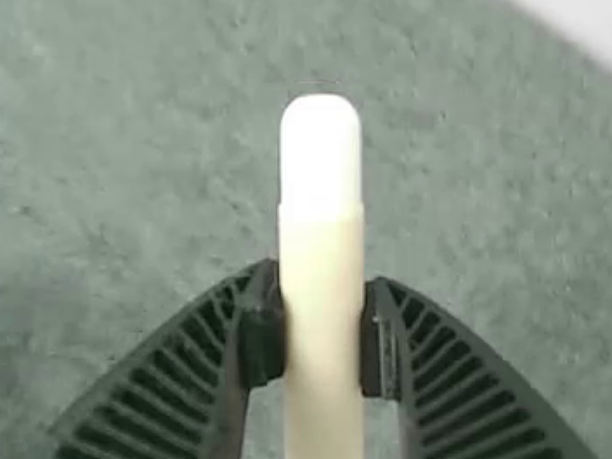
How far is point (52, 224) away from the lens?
1.056ft

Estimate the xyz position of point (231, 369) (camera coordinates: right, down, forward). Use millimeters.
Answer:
(-10, 19, 110)

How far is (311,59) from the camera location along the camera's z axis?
1.180 ft

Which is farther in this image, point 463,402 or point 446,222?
point 446,222

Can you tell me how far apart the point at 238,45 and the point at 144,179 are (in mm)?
76

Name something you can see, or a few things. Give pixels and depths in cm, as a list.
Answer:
- white stick (323, 220): 11.5 cm

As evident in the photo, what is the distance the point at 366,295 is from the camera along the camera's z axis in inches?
4.99

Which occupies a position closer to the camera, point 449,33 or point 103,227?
point 103,227

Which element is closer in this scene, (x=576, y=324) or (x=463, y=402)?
(x=463, y=402)

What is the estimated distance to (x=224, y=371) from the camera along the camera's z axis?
0.107 m

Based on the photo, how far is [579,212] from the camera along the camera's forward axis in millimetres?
357

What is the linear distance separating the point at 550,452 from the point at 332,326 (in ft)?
0.134

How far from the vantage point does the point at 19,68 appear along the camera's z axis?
339mm

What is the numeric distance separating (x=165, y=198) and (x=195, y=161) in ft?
0.066

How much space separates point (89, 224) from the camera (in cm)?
32.4

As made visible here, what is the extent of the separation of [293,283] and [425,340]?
0.071 ft

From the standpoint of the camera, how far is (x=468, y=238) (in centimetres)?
34.5

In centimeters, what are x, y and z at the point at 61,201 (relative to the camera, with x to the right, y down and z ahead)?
(-9.7, -1.2, 32.5)
